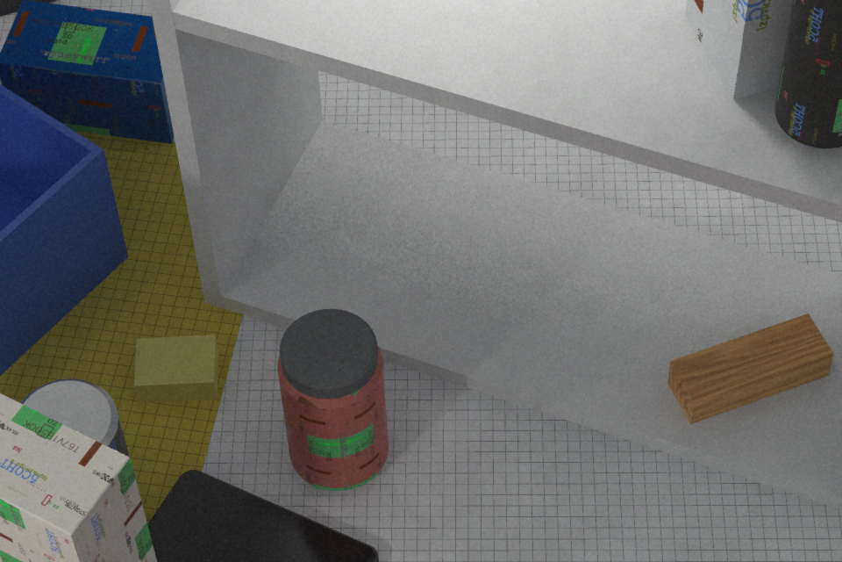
Q: Can you tell if the box at pixel (89, 69) is closer to the camera than the spot at (592, 5)? True or false?
A: false
Q: I need the actual distance from the block at pixel (749, 368) to the spot at (299, 19), not the on-screen one. Answer in meters. Use a full sentence.
A: The distance separating the block at pixel (749, 368) and the spot at (299, 19) is roughly 0.39 m.
Q: how far away is the spot at (214, 163) from the camera in this shot
Answer in meters. Tell me briefly.
A: The depth of the spot at (214, 163) is 1.36 m.
Q: Which one's further back, the jar at pixel (333, 399) or the spot at (551, 144)? Use a full sentence.
A: Checking the jar at pixel (333, 399) against the spot at (551, 144), the farther from the camera turns out to be the spot at (551, 144).
